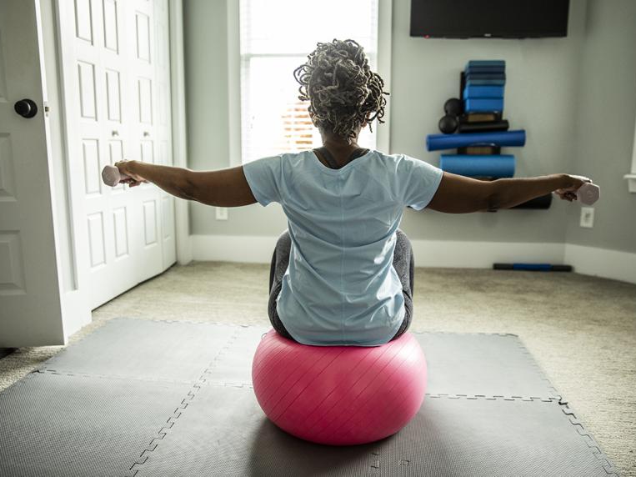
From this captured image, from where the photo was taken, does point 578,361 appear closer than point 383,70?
Yes

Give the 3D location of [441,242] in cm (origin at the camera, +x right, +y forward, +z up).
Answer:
(93, 377, -3)

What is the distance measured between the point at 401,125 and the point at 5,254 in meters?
2.65

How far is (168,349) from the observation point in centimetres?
219

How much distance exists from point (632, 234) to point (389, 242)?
2.67 metres

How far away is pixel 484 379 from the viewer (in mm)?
1914

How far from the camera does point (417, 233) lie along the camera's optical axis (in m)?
3.77

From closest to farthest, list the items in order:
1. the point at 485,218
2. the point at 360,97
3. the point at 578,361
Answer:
the point at 360,97 → the point at 578,361 → the point at 485,218

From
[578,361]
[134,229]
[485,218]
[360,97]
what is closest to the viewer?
[360,97]

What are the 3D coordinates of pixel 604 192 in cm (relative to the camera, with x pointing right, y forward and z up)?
(198, 346, 32)

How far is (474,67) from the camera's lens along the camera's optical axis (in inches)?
132

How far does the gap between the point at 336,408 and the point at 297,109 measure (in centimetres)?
268

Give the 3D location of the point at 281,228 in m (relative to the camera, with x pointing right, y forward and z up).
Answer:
(-0.28, 3.85, 0.07)

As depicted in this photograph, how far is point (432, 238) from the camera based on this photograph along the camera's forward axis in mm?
3777

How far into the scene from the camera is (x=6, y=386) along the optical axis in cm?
183

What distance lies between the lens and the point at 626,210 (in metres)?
3.35

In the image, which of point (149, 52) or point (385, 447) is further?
point (149, 52)

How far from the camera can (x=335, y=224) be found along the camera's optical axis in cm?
134

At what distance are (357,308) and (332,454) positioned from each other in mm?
425

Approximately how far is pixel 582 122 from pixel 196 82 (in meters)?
2.80

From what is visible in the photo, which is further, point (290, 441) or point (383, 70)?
point (383, 70)

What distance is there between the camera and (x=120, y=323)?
2.48 metres

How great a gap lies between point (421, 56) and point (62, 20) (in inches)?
91.7
